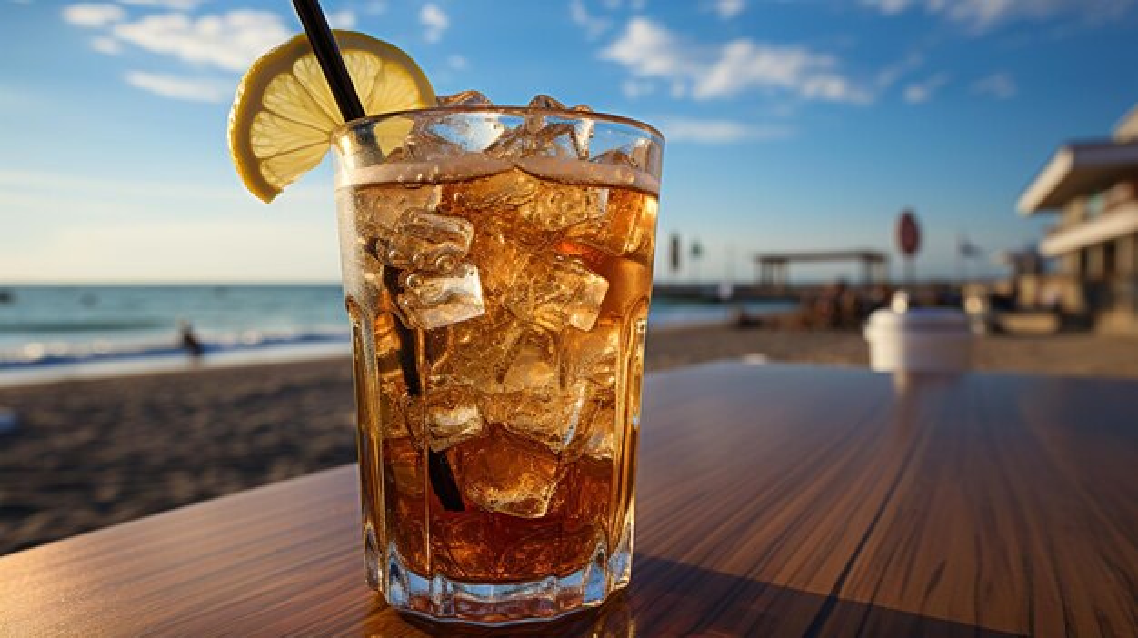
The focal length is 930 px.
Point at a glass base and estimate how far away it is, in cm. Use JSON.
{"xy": [506, 595], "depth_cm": 22.7}
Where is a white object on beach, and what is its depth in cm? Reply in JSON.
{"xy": [918, 340], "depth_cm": 96.2}
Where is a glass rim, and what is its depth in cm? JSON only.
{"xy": [504, 111], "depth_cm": 22.9}
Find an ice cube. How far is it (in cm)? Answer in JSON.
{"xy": [506, 475], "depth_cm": 24.4}
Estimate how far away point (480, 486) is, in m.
0.242
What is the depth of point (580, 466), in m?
0.252
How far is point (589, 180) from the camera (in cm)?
24.8
